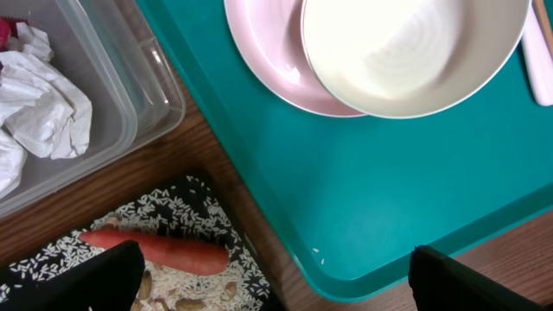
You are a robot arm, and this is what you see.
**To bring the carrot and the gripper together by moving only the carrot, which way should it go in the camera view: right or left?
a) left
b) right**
b

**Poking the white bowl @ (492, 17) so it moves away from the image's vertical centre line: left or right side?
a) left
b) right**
a

